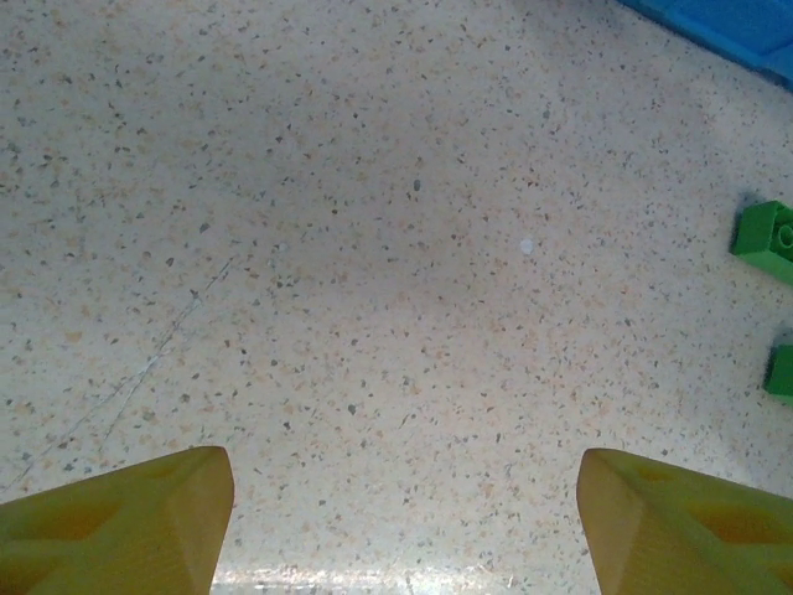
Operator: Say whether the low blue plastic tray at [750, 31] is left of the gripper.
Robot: No.
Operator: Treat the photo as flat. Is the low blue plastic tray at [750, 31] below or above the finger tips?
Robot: In the photo, the low blue plastic tray at [750, 31] is above the finger tips.
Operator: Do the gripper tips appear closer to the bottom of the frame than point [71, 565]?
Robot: No.
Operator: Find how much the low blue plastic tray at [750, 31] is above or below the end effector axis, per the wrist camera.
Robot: It's 83 millimeters up.
